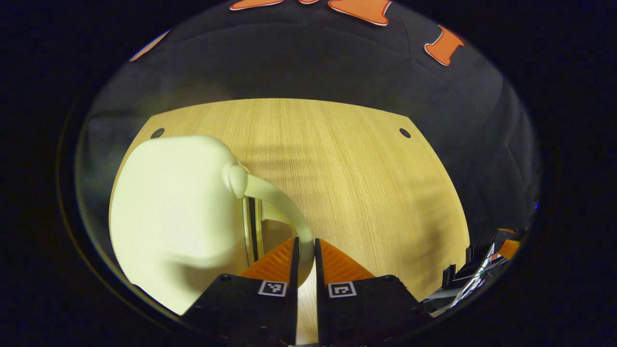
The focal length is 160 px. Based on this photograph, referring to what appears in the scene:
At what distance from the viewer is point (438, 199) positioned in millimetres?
337

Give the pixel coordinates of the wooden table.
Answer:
(356, 182)

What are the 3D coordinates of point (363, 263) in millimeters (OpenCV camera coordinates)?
(103, 184, 232)

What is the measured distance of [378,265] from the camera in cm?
23.1

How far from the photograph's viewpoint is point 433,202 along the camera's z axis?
0.328 m

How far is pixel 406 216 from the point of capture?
0.957ft

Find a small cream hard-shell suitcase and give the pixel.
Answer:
(173, 217)

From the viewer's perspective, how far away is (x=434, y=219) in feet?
0.998

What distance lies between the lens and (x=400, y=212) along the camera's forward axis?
293 mm

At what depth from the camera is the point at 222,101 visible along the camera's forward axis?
0.405m

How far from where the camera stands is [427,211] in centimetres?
31.1
